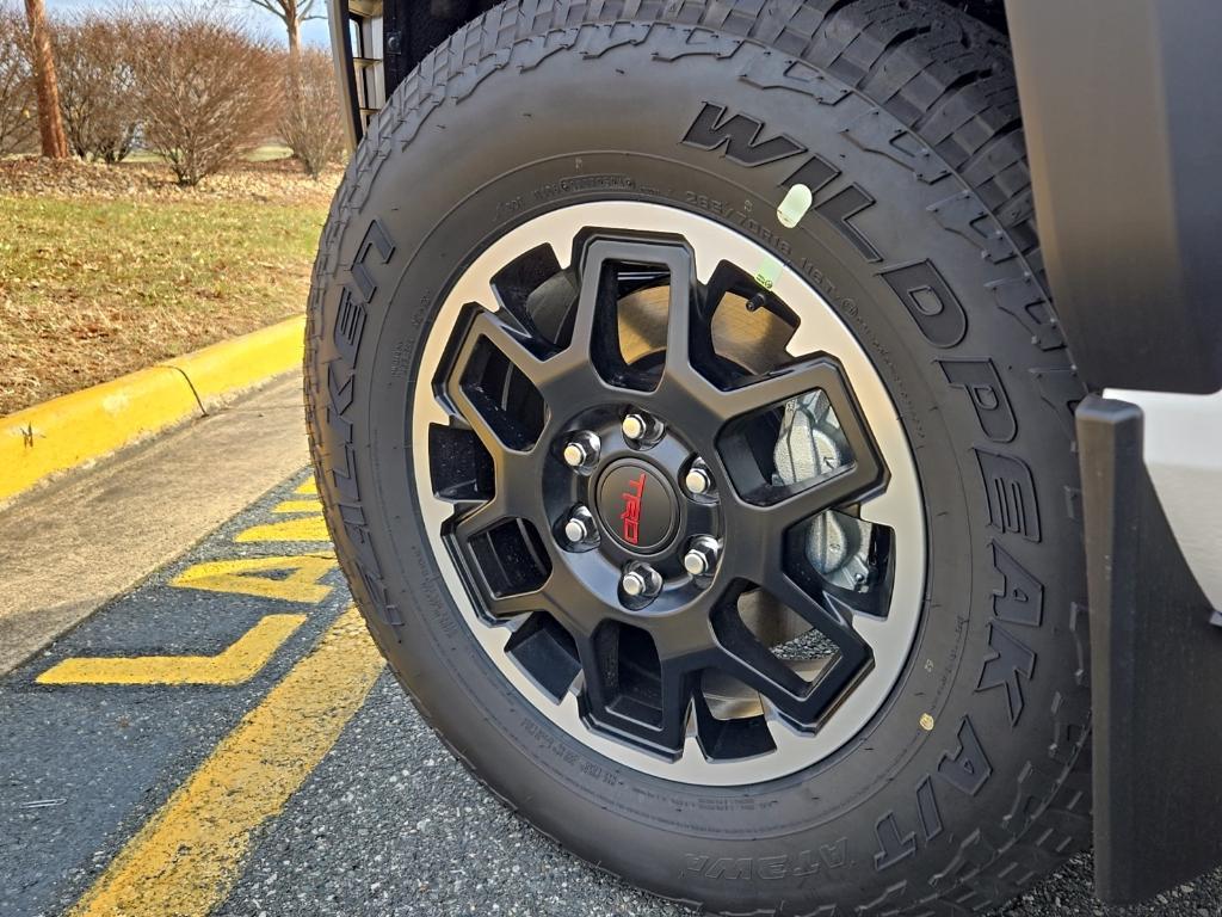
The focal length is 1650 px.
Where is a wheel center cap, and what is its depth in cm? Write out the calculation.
Location: (637, 506)
Endpoints: (617, 462), (656, 551)
Apparent size = sqrt((656 - 617)**2 + (551 - 462)**2) = 97 px
True size ~ 7.5 cm
Distance = focal length * true size / apparent size = 1650 * 7.5 / 97 = 127.6 cm
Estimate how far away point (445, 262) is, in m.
1.317
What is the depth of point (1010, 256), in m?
1.114
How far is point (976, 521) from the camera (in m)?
1.148
